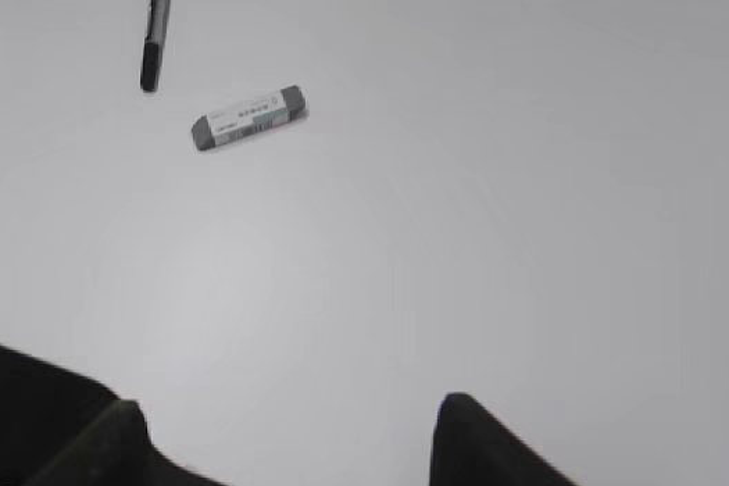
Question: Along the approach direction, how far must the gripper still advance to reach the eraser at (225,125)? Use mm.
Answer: Roughly 281mm.

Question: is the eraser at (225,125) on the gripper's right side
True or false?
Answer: False.

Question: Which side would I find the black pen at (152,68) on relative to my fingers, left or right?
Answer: Left.

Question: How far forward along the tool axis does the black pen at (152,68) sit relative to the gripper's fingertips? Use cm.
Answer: Roughly 32cm.

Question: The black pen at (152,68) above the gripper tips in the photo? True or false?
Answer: True.

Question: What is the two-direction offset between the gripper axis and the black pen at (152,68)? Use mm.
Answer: Left 76mm, then up 35mm.

